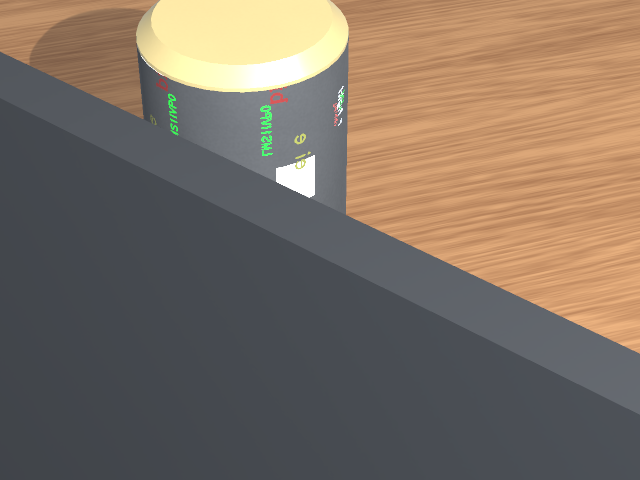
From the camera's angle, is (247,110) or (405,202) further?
(405,202)

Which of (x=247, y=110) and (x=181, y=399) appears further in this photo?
(x=247, y=110)

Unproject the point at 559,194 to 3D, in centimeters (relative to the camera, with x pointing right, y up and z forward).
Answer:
(8.8, 1.7, 50.8)

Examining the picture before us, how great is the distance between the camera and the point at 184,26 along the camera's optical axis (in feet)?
1.117

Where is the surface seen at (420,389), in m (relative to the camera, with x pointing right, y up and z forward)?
(0.016, -0.023, 0.217)

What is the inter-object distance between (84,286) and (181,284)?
1.17 inches

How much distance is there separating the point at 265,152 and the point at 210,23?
35 mm

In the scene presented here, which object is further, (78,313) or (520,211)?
(520,211)

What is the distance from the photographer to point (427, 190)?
510 millimetres

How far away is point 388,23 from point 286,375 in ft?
1.260

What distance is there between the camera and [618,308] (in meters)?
0.461

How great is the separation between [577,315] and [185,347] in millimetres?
231

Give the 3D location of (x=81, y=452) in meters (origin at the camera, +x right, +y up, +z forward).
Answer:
(-0.052, -0.046, 0.303)

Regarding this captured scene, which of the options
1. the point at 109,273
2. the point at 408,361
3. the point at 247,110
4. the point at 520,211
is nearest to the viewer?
the point at 408,361

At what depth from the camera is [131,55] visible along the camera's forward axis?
582mm

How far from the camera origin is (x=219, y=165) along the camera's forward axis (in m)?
0.234

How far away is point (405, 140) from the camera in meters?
0.535

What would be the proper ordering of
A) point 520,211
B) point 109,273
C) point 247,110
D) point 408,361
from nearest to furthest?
point 408,361 → point 109,273 → point 247,110 → point 520,211

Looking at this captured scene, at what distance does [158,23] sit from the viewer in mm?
342

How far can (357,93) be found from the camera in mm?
560

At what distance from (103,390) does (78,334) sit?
0.014m

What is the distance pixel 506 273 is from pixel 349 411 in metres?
0.250

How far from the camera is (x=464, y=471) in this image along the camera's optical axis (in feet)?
0.725
